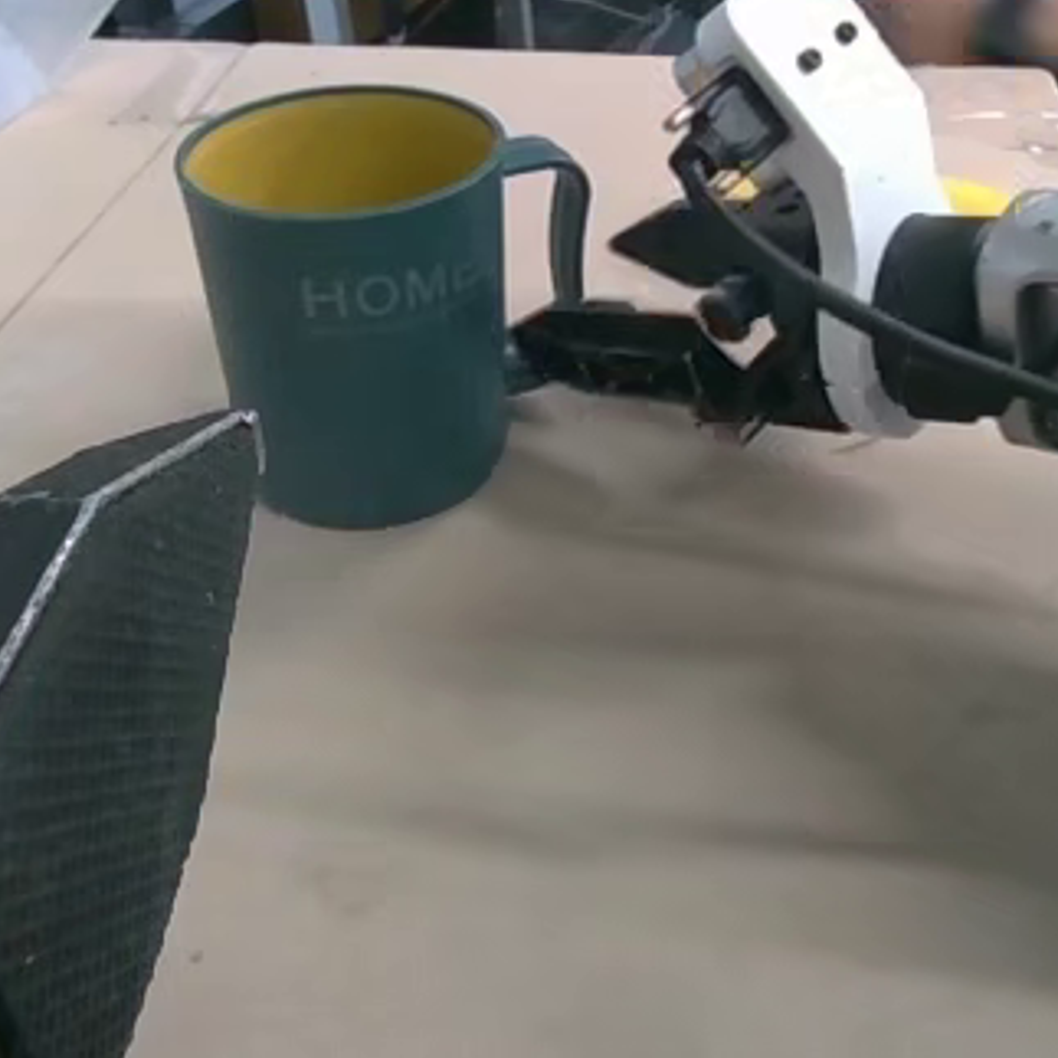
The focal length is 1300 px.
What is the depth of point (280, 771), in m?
0.272
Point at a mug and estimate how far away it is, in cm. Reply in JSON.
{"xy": [345, 345], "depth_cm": 30.0}
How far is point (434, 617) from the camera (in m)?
0.311
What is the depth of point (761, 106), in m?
0.296
